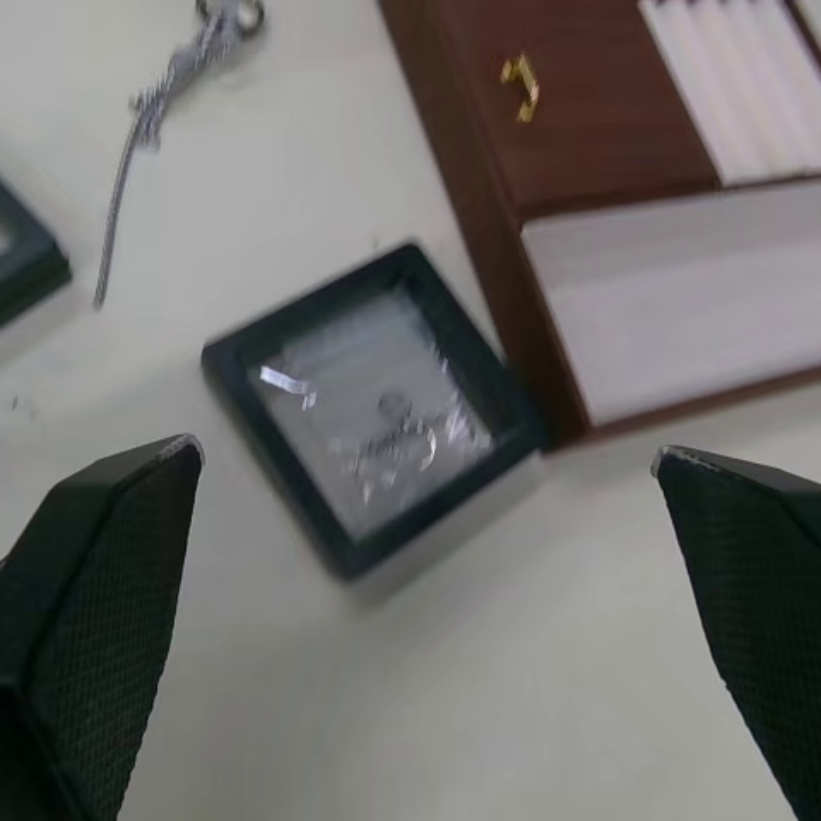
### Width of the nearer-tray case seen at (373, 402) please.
70mm

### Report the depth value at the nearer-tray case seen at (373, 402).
178mm

